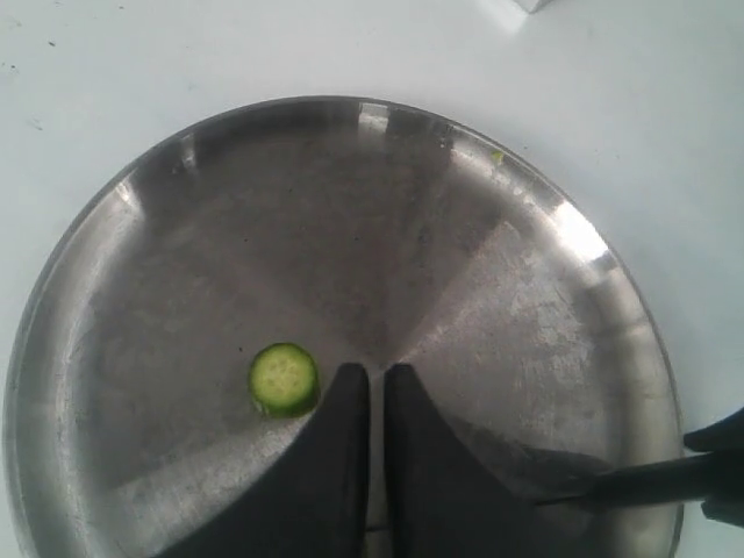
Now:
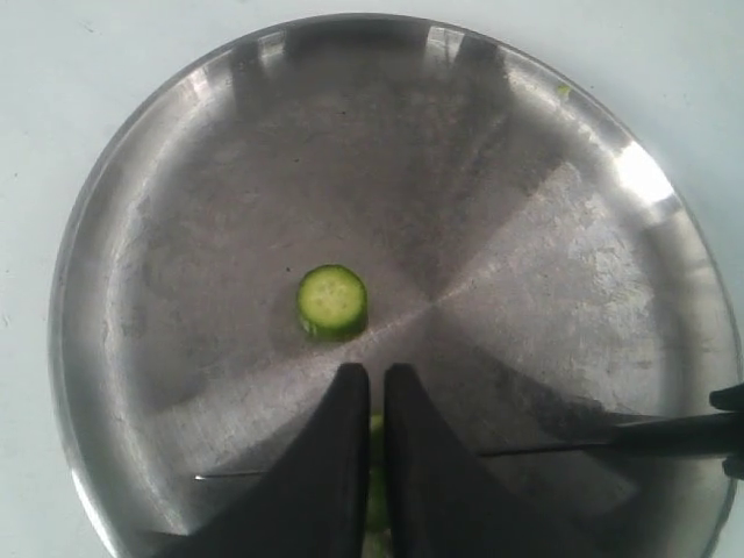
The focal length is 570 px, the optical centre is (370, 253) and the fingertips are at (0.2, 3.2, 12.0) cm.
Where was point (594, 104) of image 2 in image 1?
[526, 167]
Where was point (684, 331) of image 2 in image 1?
[624, 379]
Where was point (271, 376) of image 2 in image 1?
[226, 458]
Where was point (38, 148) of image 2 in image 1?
out of view
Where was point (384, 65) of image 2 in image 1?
[326, 142]
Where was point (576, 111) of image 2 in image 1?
[510, 173]
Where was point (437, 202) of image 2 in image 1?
[384, 271]
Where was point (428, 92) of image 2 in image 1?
[370, 165]
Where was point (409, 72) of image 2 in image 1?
[352, 147]
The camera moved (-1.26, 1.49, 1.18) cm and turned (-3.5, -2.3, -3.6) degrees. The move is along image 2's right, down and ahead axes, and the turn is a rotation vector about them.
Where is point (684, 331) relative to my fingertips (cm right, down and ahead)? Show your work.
Match in image 1: (624, 379)
Lens distortion: small
With the camera's turn undone = (624, 379) rotated by (3.5, 2.3, 3.6) degrees = (641, 361)
Shift in x = 641 − 684 = -43 px
Pixels from centre = 641 − 370 = 271 px
Depth = (focal length × move right − pixels from centre × move ahead) ÷ shift = (570 × (-1.26) − 271 × 1.18) ÷ (-43) = (-718.2 − 319.78) ÷ (-43) = -1037.98 ÷ (-43) = 24.1 cm
Right of the camera ≈ 13.0 cm
Down from the camera ≈ 3.3 cm
From the fingertips = (right, down, depth) − fingertips = (13.0, 3.3, 24.1) − (0.2, 3.2, 12.0) = (12.8, 0.1, 12.1) cm
Would the fingertips close on that exact spot? no
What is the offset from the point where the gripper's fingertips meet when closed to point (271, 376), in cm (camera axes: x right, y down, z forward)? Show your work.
Match in image 1: (226, 458)
Lens distortion: small
With the camera's turn undone = (226, 458) rotated by (3.5, 2.3, 3.6) degrees = (242, 409)
Shift in y = 409 − 376 = 33 px
Pixels from centre = 409 − 253 = 156 px
Depth = (focal length × move down − pixels from centre × move ahead) ÷ shift = (570 × 1.49 − 156 × 1.18) ÷ 33 = (849.3 − 184.08) ÷ 33 = 665.22 ÷ 33 = 20.2 cm
Right of the camera = (x − centre x) × depth ÷ focal length = (271 − 370) × 20.2 ÷ 570 = -3.5 cm
Down from the camera = (y − centre y) × depth ÷ focal length = (376 − 253) × 20.2 ÷ 570 = 4.4 cm
From the fingertips = (right, down, depth) − fingertips = (-3.5, 4.4, 20.2) − (0.2, 3.2, 12.0) = (-3.7, 1.2, 8.2) cm
Would the fingertips close on that exact spot? no
